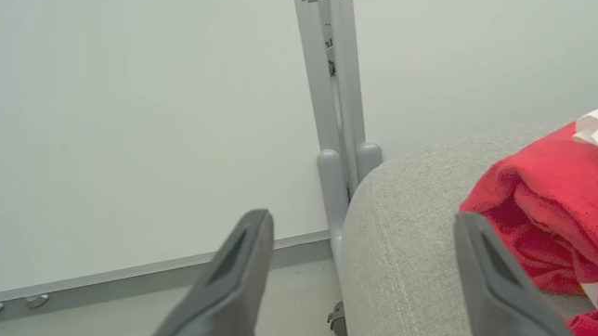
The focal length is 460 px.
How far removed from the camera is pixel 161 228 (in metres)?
0.828

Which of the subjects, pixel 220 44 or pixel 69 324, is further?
pixel 69 324

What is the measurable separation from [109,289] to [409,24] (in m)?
0.741

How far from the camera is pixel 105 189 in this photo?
792 millimetres

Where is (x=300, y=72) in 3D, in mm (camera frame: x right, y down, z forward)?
(4, -146, 727)

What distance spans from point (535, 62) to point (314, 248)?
20.51 inches

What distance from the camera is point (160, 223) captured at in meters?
0.823

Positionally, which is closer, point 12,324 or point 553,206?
point 553,206

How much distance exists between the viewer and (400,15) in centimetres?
69.7

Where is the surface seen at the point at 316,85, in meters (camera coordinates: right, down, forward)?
(0.029, -0.129, 0.737)

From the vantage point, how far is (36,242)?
0.828 m

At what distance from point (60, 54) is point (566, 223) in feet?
2.318

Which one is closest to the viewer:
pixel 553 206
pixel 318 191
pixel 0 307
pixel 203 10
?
pixel 553 206

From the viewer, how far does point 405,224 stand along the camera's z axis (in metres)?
0.372

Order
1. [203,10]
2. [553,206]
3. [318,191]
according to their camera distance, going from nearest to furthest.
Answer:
1. [553,206]
2. [203,10]
3. [318,191]

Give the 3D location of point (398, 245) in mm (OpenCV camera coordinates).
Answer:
(81, 62, 356)

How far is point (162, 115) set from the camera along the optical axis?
0.744 meters

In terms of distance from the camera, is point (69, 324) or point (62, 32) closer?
point (62, 32)

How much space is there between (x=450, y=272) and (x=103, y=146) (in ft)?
2.057

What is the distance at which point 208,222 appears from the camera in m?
0.828

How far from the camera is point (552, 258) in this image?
24.0cm

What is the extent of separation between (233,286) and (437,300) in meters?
0.235

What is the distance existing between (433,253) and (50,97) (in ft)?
2.086
